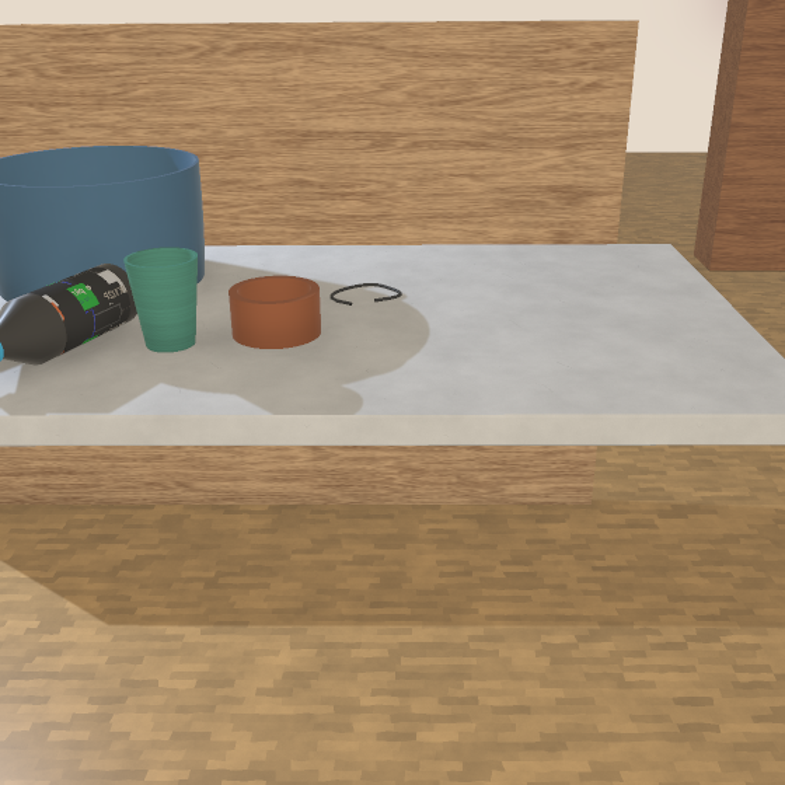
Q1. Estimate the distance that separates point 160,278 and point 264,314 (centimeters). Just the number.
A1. 10.5

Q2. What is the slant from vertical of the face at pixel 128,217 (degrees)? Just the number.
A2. 1

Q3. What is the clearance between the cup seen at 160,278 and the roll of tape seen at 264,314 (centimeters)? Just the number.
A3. 3.2

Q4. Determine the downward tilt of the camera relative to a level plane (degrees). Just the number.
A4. 25

